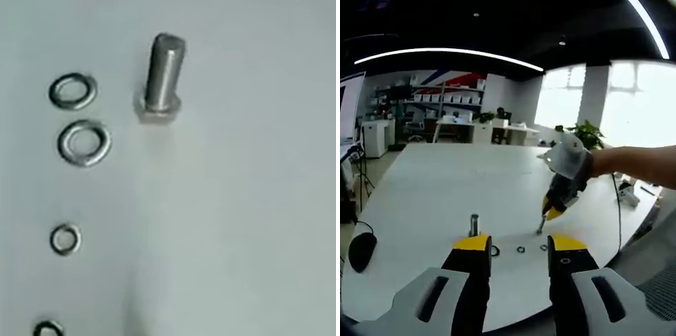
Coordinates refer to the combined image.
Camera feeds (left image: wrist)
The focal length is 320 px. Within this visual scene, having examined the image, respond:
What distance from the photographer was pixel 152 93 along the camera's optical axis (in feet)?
0.694

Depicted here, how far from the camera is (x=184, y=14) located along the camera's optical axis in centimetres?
29.6

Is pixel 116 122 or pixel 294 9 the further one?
pixel 294 9

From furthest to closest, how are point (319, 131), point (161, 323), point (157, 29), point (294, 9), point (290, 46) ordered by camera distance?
point (294, 9)
point (290, 46)
point (157, 29)
point (319, 131)
point (161, 323)

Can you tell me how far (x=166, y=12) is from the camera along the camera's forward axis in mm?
293

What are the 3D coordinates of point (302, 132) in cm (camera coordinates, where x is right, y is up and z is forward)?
(11.0, 3.2, 25.0)

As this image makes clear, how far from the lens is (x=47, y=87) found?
0.768ft

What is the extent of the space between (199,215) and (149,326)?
0.076 m

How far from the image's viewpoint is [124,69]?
0.823 ft

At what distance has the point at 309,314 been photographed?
185 millimetres

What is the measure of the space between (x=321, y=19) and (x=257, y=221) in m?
0.302

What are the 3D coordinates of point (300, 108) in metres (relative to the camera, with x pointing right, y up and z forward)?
(0.115, 0.055, 0.262)

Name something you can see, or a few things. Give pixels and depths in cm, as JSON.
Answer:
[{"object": "white table", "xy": [327, 247], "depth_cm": 20.9}, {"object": "steel threaded stud", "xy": [163, 75], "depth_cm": 19.3}]

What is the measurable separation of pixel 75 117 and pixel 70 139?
0.74 inches

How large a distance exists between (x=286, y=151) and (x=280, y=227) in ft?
0.206

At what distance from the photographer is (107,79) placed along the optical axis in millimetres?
243

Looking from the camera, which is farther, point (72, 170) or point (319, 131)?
point (319, 131)

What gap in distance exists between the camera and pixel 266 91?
0.263m
